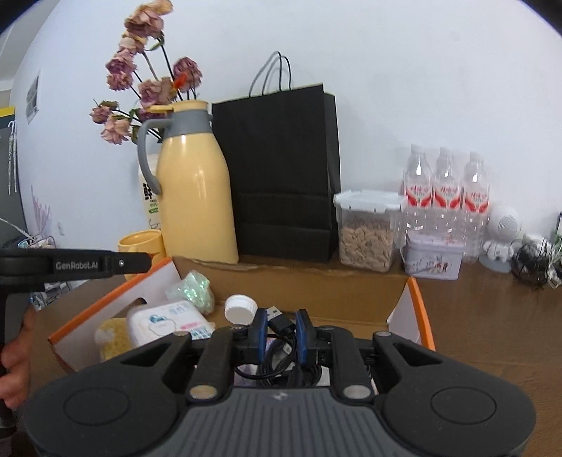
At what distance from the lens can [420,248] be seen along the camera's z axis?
393 mm

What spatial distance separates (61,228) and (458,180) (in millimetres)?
1850

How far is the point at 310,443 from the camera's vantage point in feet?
0.132

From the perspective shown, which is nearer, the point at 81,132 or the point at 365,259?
the point at 365,259

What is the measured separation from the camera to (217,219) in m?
0.434

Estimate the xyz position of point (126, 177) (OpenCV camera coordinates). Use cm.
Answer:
(-55.1, -27.1, 78.7)

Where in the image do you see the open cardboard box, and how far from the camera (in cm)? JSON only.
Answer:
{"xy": [309, 288], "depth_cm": 31.1}

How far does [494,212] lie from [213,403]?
564mm

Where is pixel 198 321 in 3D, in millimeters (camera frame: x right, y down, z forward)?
(-64, 53, 192)

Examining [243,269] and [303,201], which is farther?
[303,201]

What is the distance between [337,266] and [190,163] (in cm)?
31.0

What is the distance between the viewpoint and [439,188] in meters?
0.422

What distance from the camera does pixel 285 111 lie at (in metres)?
0.421

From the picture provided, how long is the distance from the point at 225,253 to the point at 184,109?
10.44 inches

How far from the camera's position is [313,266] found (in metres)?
0.483

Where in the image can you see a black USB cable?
(281,322)

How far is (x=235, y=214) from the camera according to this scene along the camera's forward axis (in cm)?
53.8

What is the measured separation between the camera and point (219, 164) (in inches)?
16.36

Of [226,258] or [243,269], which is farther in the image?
[226,258]
